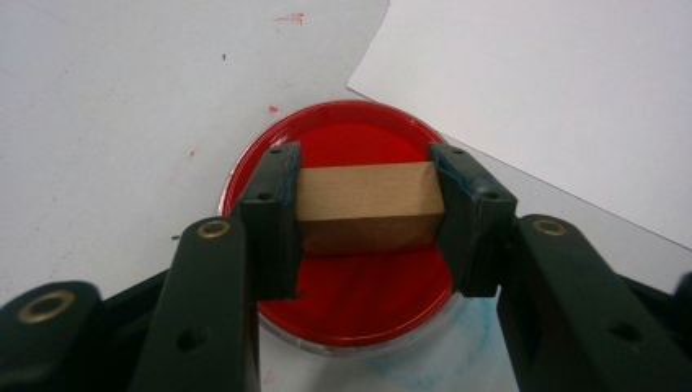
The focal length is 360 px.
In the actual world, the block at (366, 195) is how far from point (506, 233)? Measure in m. Somewhere around 0.031 meters.
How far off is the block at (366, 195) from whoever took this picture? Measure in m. Its depth is about 0.083 meters.
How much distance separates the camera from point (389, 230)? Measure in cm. The camera is 8.6 centimeters from point (389, 230).
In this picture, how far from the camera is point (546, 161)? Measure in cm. Its depth is about 12.6 centimeters.
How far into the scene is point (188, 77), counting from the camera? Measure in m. Somewhere near 0.140 meters.
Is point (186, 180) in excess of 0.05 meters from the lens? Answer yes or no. yes
